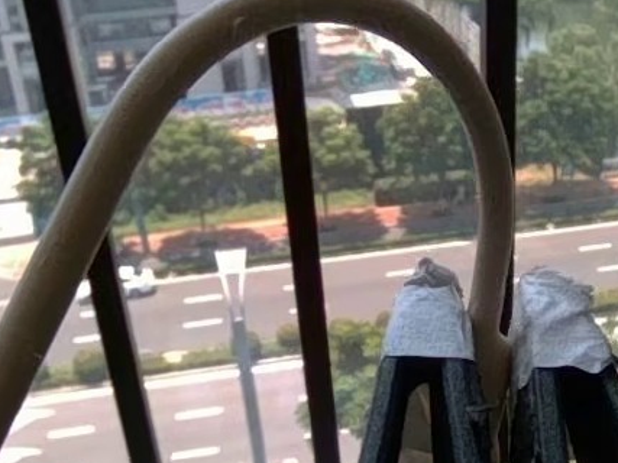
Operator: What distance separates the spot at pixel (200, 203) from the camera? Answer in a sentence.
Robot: The spot at pixel (200, 203) sits about 20.9 inches away.
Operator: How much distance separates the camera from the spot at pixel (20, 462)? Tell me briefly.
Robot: 23.4 inches, roughly.
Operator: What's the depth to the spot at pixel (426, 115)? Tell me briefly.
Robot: 20.4 inches.
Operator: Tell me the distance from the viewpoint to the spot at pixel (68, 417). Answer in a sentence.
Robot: It's roughly 22.9 inches from the lens.
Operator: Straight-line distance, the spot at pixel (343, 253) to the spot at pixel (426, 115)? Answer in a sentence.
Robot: That's roughly 3.5 inches.
